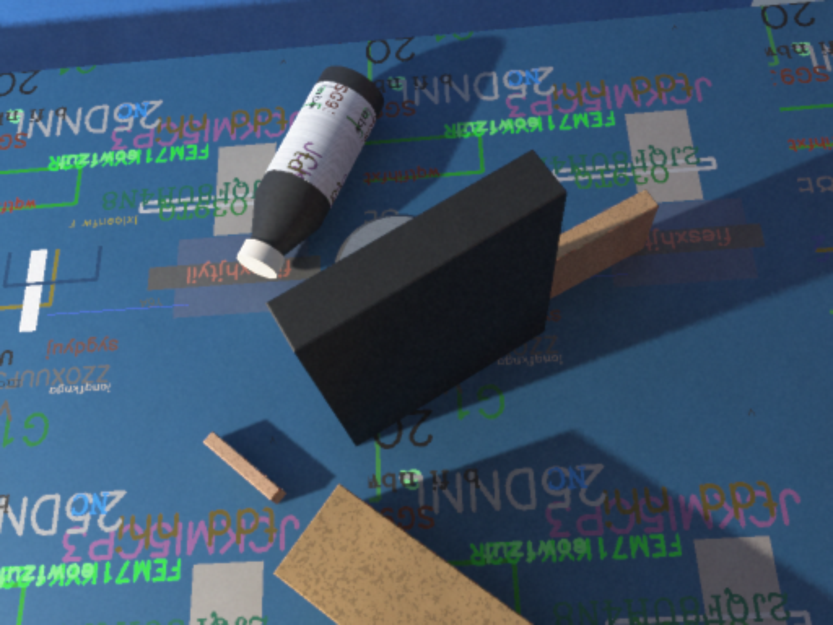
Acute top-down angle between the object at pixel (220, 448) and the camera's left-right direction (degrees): 39 degrees
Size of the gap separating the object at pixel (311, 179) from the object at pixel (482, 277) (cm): 9.8 cm
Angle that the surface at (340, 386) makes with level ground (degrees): 90 degrees
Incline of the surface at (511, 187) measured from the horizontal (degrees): 0 degrees
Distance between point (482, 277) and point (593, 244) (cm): 13.1 cm
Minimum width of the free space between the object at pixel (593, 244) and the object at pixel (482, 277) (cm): 0.5 cm
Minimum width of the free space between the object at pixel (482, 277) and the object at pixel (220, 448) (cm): 5.3 cm
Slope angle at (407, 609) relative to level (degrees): 0 degrees
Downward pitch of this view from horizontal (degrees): 67 degrees
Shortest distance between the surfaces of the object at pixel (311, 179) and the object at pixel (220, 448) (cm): 11.3 cm
